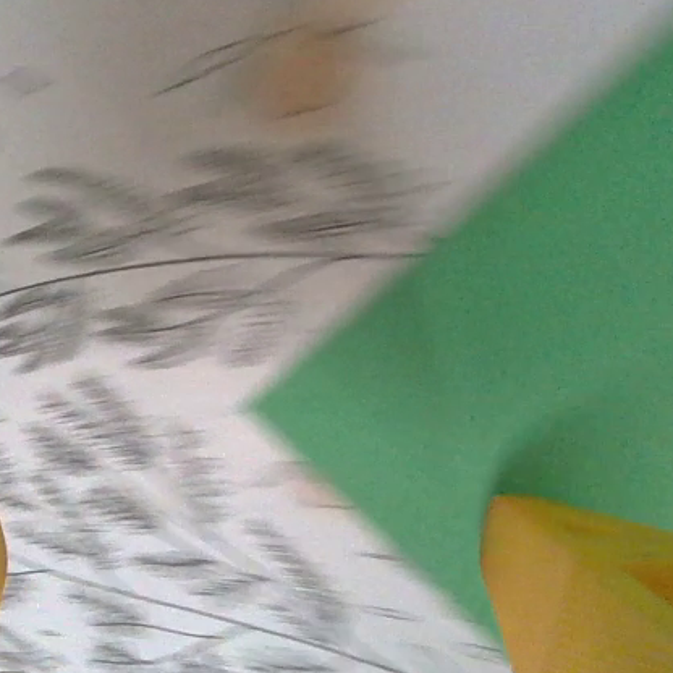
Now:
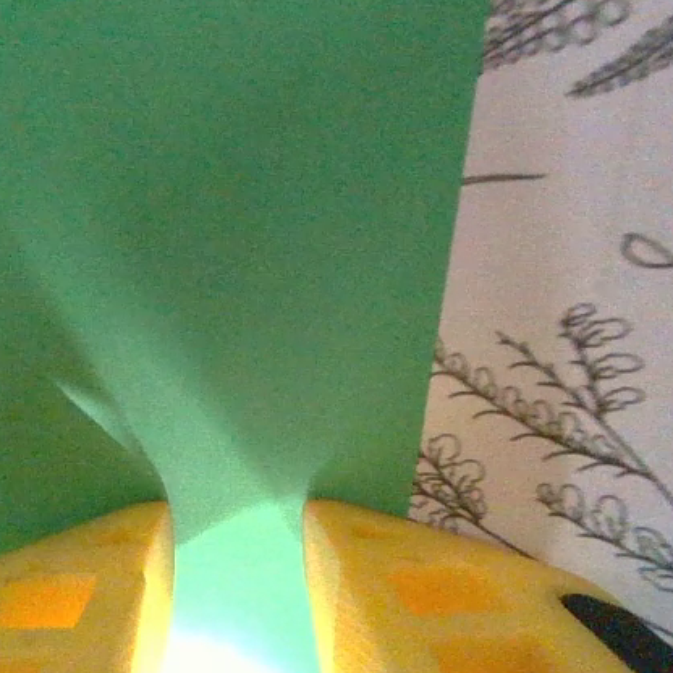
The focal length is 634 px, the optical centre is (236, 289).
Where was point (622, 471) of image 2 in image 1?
[29, 508]
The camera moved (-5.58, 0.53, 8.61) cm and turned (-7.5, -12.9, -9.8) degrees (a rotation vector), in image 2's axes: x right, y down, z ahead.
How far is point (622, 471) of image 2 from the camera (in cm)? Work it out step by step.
Same point in image 1: (29, 508)
Lens distortion: small
Without the rotation = (29, 508) rotated by (7.5, 12.9, 9.8) degrees = (158, 387)
Disparity in x = 158 - 622 = -464 px
Pixels from centre = 158 - 236 = -78 px
Depth = (focal length * move right - pixels from centre * move ahead) / disparity = (634 * (-5.58) - (-78) * 8.61) / (-464) = (-3537.72 - (-671.58)) / (-464) = -2866.14 / (-464) = 6.2 cm
